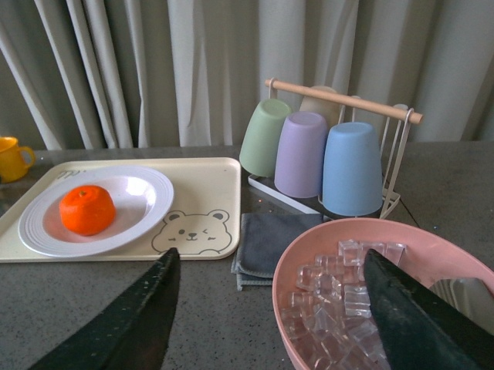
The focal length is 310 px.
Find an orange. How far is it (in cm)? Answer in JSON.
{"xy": [88, 211], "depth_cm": 41.9}
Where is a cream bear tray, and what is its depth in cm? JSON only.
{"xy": [204, 211], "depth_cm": 49.3}
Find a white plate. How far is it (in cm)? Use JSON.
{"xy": [141, 192], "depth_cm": 52.5}
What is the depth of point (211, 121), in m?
0.654
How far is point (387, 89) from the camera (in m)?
0.608
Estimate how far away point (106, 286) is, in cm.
37.5
